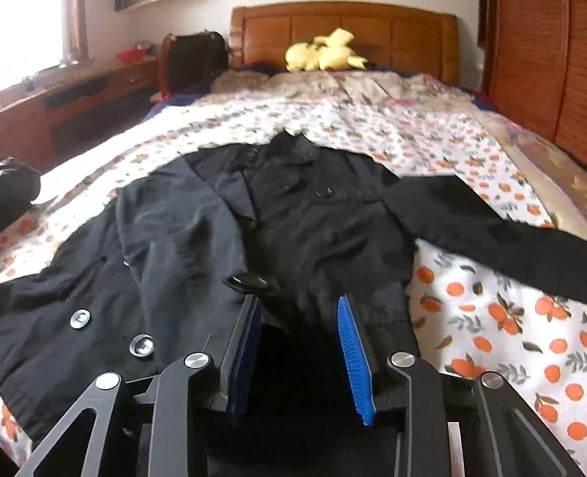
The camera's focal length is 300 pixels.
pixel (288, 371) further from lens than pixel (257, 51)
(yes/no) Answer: no
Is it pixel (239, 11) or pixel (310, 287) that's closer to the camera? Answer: pixel (310, 287)
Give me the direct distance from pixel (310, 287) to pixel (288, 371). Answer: 0.3 ft
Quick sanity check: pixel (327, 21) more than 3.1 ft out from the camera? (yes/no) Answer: yes
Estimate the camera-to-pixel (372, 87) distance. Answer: 4.2 ft
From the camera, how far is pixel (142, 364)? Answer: 0.7 ft
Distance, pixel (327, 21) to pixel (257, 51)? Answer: 1.6 ft
